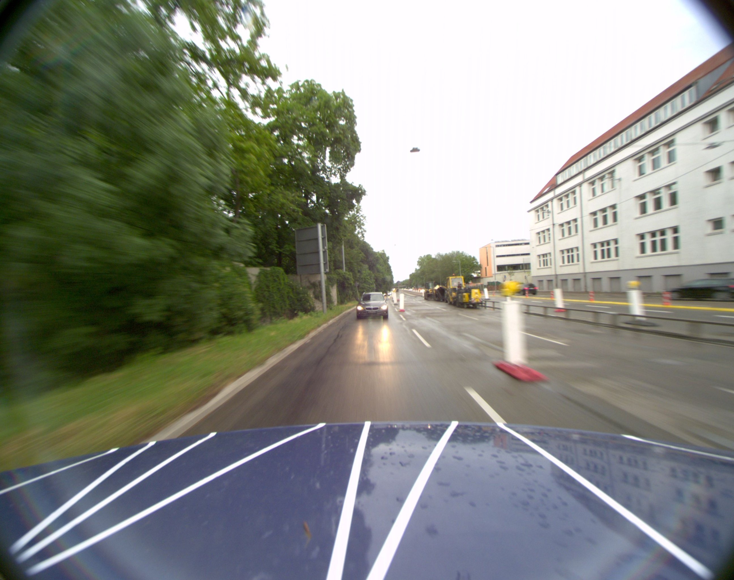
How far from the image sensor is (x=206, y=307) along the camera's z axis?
19.6 feet

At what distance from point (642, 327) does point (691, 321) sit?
291cm

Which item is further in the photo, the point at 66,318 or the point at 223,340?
the point at 223,340

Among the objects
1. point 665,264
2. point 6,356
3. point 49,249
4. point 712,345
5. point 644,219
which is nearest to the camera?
point 49,249

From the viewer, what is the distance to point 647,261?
81.2 feet

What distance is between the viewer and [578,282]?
1352 inches

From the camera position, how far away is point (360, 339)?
29.2ft

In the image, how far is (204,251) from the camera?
559 centimetres

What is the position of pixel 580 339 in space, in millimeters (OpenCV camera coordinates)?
(6707, 1475, 8146)

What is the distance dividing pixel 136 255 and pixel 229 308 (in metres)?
4.56

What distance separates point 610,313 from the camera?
13.5 meters

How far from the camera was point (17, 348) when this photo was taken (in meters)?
4.86

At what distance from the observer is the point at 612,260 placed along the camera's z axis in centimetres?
2873

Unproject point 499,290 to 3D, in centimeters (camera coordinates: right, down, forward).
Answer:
(3277, -66, 6419)

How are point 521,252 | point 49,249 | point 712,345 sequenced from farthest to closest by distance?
point 521,252 > point 712,345 > point 49,249

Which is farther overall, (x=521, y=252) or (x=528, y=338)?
(x=521, y=252)

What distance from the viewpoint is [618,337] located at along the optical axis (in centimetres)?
863

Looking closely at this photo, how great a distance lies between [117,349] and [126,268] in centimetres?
296

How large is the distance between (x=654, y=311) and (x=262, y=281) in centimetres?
2148

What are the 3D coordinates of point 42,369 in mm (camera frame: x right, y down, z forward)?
(-7577, 1772, 5993)

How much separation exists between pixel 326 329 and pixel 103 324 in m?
6.89

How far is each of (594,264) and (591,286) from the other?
8.97 ft

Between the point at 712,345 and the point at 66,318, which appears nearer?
the point at 66,318
